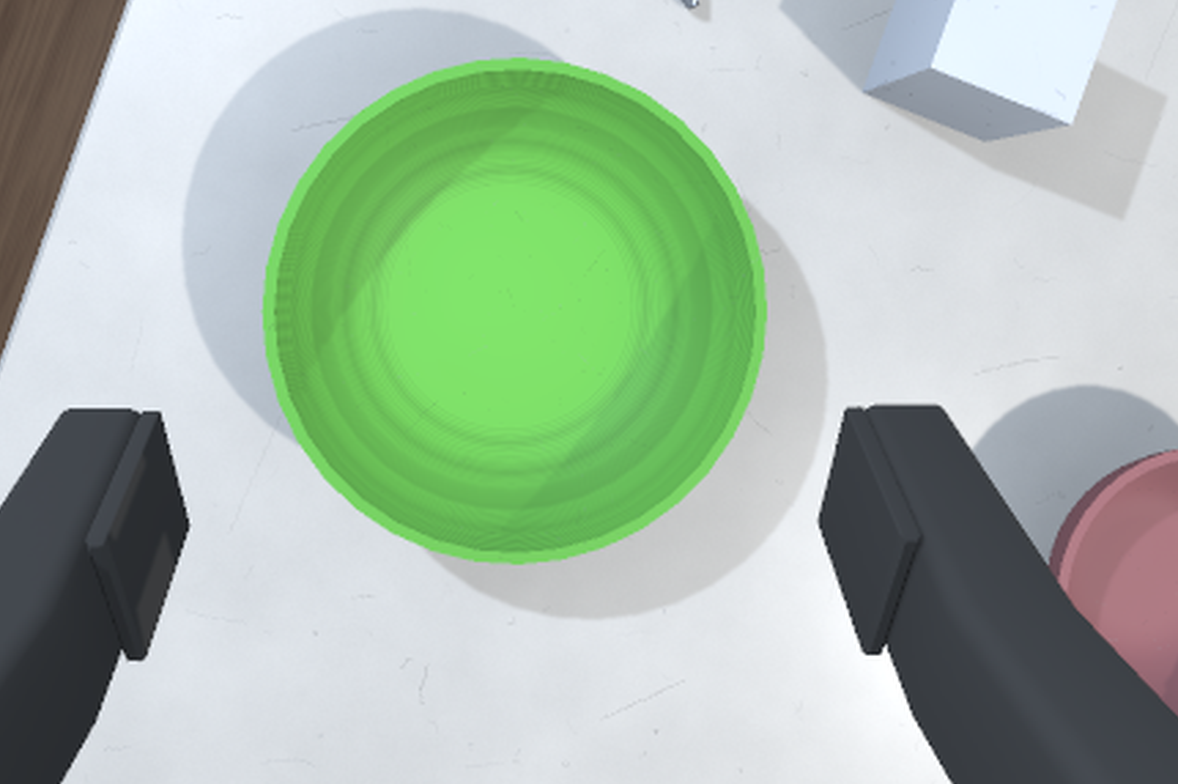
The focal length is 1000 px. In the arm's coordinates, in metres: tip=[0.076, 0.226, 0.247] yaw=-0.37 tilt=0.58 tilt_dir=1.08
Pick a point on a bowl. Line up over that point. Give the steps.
Bowl: at (513, 311)
Going straight down, the gripper lands at: (455, 333)
Error right in the image: about 0.017 m
Error up in the image: about 0.007 m
Image right, in the arm's axes = (cos(yaw), sin(yaw)) = (cos(-0.37), sin(-0.37)) = (0.932, -0.362)
Image up, in the arm's axes = (-sin(yaw), cos(yaw)) = (0.362, 0.932)
Move = error right * image right + error up * image up = 0.017 * (0.932, -0.362) + 0.007 * (0.362, 0.932) = (0.018, 0.000) m
Target = tip + move = (0.076, 0.226) + (0.018, 0.000) = (0.094, 0.226) m
Length of the move = sqrt(0.018^2 + 0.000^2) = 0.018 m
Already lined up (within 0.02 m)? 0.018 < 0.02, so yes
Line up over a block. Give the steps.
Block: at (990, 39)
Going straight down, the gripper lands at: (455, 333)
Error right in the image: about 0.137 m
Error up in the image: about 0.078 m
Image right, in the arm's axes = (cos(yaw), sin(yaw)) = (cos(-0.37), sin(-0.37)) = (0.932, -0.362)
Image up, in the arm's axes = (-sin(yaw), cos(yaw)) = (0.362, 0.932)
Move = error right * image right + error up * image up = 0.137 * (0.932, -0.362) + 0.078 * (0.362, 0.932) = (0.156, 0.023) m
Target = tip + move = (0.076, 0.226) + (0.156, 0.023) = (0.232, 0.249) m
Length of the move = sqrt(0.156^2 + 0.023^2) = 0.158 m
Already lined up (within 0.02 m)? 0.158 >= 0.02, so no
